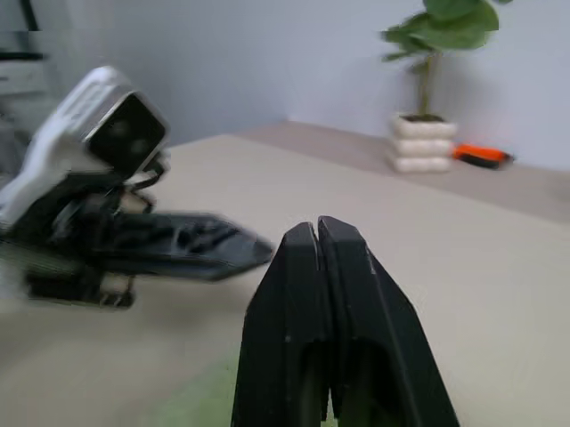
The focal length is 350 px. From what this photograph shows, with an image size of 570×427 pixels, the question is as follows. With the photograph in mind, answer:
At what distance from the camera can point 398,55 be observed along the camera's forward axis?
50.8 centimetres

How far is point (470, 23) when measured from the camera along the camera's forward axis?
444 mm

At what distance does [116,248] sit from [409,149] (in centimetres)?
47.6

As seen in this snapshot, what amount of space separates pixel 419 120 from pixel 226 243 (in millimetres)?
495

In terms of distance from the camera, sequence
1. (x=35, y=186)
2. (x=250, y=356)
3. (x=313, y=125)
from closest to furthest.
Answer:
(x=250, y=356) < (x=35, y=186) < (x=313, y=125)

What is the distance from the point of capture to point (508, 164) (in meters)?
0.583

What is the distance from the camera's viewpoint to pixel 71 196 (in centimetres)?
16.2

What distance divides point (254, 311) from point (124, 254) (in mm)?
107

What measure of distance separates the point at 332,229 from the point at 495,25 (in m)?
0.527

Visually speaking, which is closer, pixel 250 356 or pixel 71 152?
pixel 250 356

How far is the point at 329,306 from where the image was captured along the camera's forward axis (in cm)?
6.7

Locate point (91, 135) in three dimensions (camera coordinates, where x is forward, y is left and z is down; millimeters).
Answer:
(157, 86, -34)

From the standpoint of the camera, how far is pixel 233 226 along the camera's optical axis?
0.144 metres

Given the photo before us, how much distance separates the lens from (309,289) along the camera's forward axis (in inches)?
2.60

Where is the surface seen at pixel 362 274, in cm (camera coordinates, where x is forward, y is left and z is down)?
(6.8, -1.5, 1.2)

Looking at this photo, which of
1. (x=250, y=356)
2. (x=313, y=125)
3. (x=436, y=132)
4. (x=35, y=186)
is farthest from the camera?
(x=313, y=125)

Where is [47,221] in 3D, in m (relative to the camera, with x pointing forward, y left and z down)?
(0.158, 0.107, 0.005)

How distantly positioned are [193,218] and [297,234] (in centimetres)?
8.0

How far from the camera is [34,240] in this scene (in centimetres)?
15.6

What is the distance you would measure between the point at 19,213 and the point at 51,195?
15mm

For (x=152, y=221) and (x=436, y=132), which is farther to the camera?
(x=436, y=132)

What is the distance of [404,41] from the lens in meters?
0.491

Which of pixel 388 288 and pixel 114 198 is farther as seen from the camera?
pixel 114 198
